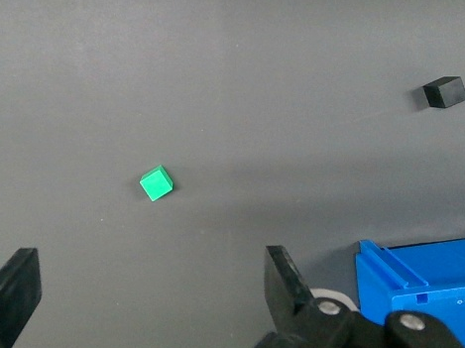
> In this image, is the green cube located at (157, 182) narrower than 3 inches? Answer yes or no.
yes
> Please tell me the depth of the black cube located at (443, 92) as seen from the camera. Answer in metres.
I'd estimate 0.547 metres.
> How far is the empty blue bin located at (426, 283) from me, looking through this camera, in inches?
19.6 inches or so.
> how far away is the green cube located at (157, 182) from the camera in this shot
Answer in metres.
That's 0.569 metres.
